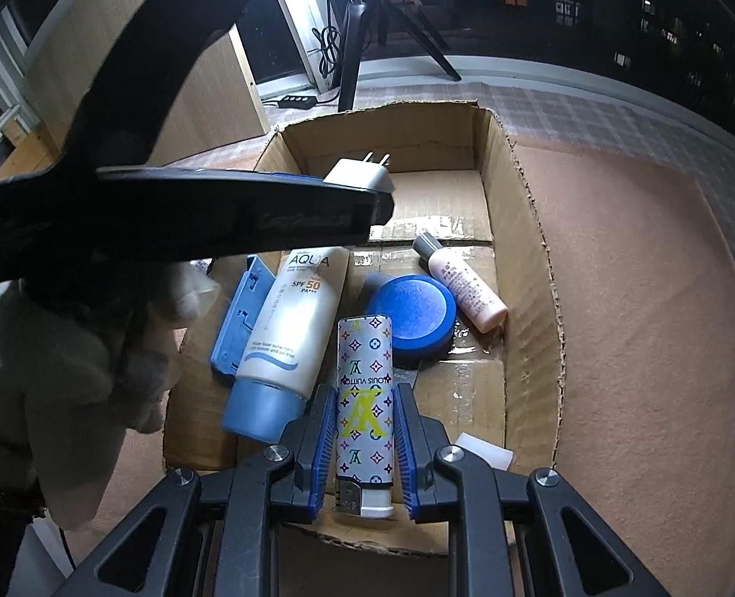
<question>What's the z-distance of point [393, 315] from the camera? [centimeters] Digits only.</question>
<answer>17.1</answer>
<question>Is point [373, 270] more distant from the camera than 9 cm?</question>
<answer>yes</answer>
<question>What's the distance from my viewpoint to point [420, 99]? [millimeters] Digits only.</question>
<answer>329</answer>
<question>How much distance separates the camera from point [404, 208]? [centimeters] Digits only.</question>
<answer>22.9</answer>
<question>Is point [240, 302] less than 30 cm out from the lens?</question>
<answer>yes</answer>
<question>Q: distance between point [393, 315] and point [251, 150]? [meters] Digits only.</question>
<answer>0.310</answer>
